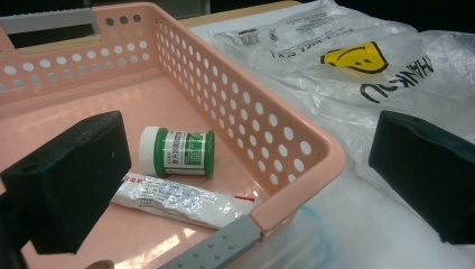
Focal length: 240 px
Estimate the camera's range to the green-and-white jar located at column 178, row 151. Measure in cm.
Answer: 18.2
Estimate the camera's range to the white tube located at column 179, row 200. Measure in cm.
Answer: 17.7
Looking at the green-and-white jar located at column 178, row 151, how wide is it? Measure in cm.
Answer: 3.3
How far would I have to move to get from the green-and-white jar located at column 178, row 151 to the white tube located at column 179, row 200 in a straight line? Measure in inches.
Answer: 1.4
